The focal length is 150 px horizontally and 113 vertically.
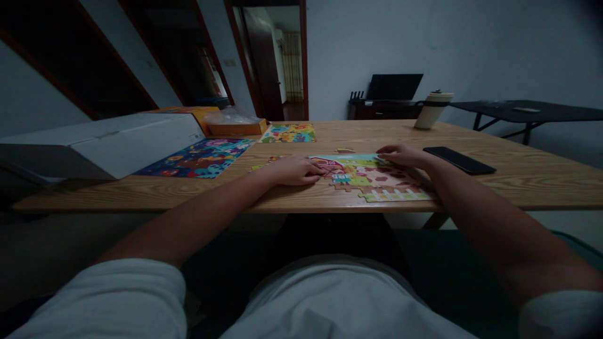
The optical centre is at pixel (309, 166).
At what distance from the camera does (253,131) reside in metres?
0.657

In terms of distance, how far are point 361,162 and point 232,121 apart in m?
0.518

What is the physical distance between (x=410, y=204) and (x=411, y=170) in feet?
0.486

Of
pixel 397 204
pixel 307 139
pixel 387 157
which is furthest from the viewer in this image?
pixel 307 139

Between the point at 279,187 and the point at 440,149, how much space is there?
544 millimetres

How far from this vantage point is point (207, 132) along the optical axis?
654 mm

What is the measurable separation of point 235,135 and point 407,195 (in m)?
0.690

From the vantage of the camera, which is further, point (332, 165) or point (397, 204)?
point (332, 165)

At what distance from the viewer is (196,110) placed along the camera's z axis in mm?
597

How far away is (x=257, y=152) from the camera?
0.507 meters

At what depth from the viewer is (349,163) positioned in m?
0.433

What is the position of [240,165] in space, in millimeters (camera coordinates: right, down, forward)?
(-196, -5, 427)

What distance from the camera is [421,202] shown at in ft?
0.981

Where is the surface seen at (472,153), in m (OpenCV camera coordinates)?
(0.512, -0.057, 0.468)

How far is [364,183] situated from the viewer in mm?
351

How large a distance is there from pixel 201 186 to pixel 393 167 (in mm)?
488

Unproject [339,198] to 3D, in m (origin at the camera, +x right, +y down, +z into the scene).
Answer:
(0.063, 0.086, 0.308)

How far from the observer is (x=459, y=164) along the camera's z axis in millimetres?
394

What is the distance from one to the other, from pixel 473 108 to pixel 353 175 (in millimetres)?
1998

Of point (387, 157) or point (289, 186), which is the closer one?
point (289, 186)

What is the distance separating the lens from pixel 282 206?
0.285m

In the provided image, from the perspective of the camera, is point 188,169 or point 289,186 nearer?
point 289,186

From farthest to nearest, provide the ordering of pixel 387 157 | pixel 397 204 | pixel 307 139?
pixel 307 139
pixel 387 157
pixel 397 204
